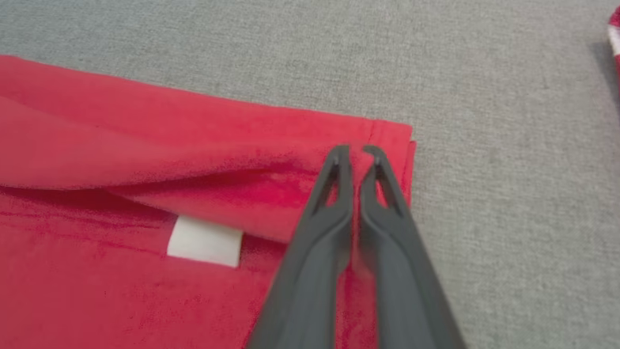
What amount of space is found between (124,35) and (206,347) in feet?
0.569

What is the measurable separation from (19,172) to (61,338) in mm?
62

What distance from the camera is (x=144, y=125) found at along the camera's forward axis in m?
0.167

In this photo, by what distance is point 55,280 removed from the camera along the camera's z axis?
14.3 cm

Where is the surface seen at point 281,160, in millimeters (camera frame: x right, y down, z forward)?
(-10, -5, 137)

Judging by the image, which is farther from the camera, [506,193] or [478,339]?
[506,193]

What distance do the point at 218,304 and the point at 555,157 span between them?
15.0 cm

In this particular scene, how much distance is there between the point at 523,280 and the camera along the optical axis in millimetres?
139

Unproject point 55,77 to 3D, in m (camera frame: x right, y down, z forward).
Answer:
(-0.117, -0.045, 0.188)

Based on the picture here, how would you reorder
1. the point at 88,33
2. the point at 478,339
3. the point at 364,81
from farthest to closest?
the point at 88,33 → the point at 364,81 → the point at 478,339

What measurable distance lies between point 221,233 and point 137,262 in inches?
1.17

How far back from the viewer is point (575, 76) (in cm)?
18.6

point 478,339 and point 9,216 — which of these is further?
point 9,216

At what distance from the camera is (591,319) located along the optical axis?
132mm

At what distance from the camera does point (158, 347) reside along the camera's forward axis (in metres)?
0.130

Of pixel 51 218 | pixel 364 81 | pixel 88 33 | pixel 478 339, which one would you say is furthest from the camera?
pixel 88 33

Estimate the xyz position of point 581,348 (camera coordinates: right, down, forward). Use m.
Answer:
(0.094, 0.061, 0.128)

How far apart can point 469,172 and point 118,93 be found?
0.158 meters

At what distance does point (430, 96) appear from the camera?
0.183m

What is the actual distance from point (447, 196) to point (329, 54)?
98 millimetres

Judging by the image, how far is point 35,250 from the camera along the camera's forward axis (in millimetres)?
149

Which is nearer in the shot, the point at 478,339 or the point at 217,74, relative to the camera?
the point at 478,339

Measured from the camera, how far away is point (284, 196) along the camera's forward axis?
137mm
